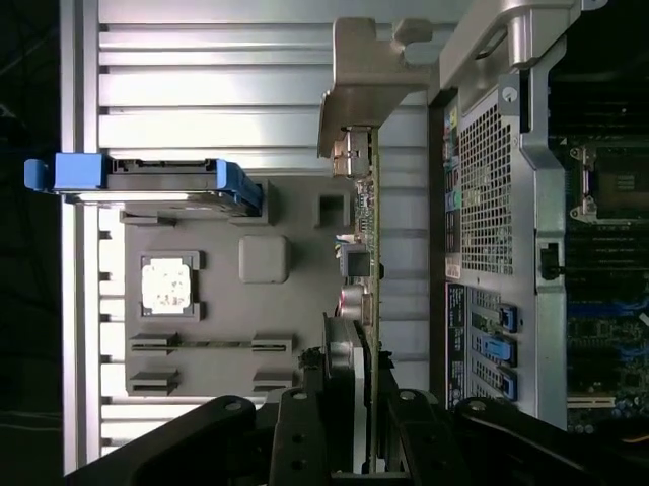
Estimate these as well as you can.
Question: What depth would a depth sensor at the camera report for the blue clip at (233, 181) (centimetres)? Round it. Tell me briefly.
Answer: 22 cm.

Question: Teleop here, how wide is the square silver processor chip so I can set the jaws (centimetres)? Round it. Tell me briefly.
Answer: Approximately 4 cm.

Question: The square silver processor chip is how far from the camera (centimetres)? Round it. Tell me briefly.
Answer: Roughly 36 cm from the viewpoint.

